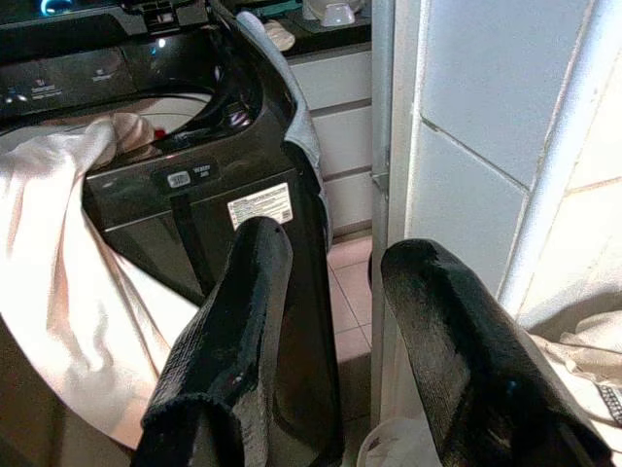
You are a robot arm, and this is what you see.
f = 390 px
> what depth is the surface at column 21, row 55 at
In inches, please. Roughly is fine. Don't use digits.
Twenty-four inches.
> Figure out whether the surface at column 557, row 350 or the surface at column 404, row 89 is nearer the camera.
The surface at column 557, row 350.
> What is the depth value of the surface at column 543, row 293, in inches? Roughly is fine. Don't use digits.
Ten inches.
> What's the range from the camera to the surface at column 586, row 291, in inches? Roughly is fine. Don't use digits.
Eleven inches.
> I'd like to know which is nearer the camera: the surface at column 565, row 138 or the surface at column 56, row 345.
The surface at column 565, row 138.
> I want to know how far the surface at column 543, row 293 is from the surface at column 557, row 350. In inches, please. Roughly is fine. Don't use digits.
Two inches.
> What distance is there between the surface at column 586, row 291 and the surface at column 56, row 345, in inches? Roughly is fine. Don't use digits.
Seventeen inches.
